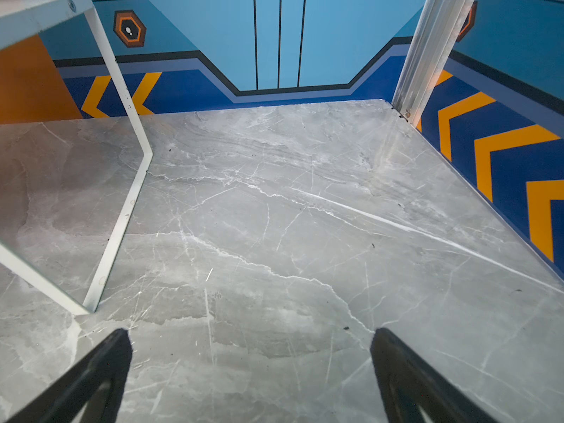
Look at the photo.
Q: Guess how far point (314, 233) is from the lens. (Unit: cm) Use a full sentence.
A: The distance between the lens and point (314, 233) is 23.2cm.
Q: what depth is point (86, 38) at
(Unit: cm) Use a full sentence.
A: The z-distance from the camera to point (86, 38) is 32.1cm.
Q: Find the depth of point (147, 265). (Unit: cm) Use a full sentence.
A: From the lens, point (147, 265) is about 19.9cm away.
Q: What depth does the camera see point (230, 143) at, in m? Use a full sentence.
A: Looking through the camera, point (230, 143) is about 0.328m away.
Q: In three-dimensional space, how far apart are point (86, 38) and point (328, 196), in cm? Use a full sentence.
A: The straight-line distance between point (86, 38) and point (328, 196) is 41.8cm.
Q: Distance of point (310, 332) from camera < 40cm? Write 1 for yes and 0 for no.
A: 1
